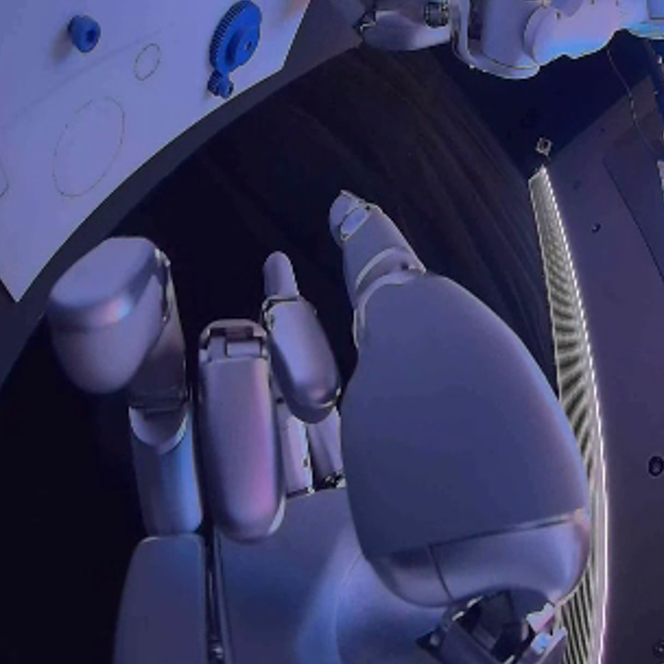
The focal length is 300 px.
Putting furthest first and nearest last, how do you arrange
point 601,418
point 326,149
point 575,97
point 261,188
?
1. point 575,97
2. point 601,418
3. point 326,149
4. point 261,188

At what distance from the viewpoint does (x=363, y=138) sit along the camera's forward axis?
93.1 cm

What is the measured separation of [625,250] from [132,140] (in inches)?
82.71

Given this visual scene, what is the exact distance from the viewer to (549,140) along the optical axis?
2.039 metres

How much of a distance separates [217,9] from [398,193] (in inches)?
33.19

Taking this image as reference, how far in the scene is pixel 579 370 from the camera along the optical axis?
115.7 cm

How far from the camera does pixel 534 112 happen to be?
6.519 ft

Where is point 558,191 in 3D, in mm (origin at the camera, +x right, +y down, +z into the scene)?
(1860, -934, 1856)

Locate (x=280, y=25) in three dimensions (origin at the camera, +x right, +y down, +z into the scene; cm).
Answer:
(-6.9, -28.8, 27.1)

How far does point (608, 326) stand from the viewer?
109.6 cm

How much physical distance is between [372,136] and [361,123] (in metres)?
0.057

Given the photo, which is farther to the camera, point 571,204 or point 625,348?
point 571,204

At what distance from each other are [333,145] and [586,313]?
5.043 feet

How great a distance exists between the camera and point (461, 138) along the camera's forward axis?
1.594 m

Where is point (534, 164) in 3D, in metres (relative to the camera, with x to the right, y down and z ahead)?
(1.925, -1.291, 2.208)

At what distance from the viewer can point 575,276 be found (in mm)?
1417

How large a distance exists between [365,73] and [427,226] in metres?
0.738

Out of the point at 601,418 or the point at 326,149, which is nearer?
the point at 326,149

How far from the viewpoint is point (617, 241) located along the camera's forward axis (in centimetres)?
120.4

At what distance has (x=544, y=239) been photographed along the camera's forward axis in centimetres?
178.5

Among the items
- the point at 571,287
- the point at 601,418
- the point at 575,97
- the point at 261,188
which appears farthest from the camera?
the point at 575,97

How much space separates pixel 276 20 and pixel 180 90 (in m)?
0.141
